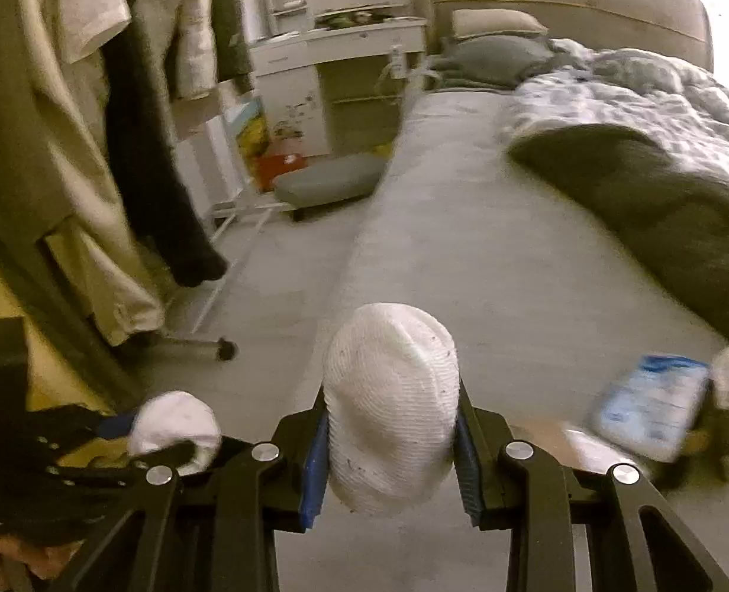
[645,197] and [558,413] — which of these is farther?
[645,197]

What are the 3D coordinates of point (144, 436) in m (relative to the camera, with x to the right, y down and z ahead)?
(-0.153, 0.096, 0.202)

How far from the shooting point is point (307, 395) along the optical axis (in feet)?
0.863

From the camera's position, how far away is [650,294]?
24.7cm

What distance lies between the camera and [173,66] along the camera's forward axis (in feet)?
2.448

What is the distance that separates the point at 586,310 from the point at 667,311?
82 millimetres

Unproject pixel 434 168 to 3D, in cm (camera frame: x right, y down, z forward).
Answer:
(10.0, -18.5, 49.7)

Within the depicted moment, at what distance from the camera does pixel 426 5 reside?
46.00 inches

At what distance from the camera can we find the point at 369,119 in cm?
161.3

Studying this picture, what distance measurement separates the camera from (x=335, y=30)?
1.210 metres

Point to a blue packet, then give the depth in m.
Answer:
(653,410), 0.151 m

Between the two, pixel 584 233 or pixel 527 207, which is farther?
pixel 527 207

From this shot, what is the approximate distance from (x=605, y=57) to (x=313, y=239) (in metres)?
1.288

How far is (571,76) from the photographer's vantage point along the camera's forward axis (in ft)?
2.678

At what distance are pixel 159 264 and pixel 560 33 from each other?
169.9cm

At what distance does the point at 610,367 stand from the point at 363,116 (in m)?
1.686

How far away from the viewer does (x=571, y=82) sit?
766mm

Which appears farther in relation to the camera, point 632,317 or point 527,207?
point 527,207
